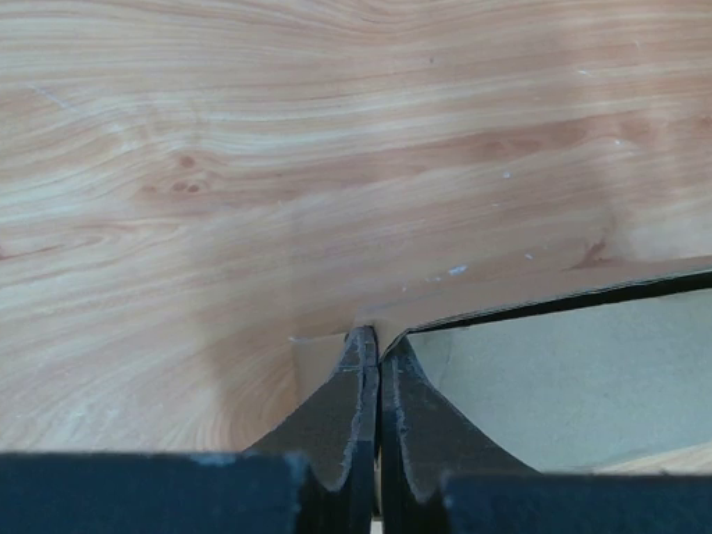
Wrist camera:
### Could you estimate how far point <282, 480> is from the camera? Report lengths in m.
about 0.033 m

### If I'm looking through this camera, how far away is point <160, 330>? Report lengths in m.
about 0.238 m

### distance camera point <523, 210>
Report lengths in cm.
about 28.6 cm

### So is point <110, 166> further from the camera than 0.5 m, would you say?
no

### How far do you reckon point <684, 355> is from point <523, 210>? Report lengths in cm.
about 11.7 cm

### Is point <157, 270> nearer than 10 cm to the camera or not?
no

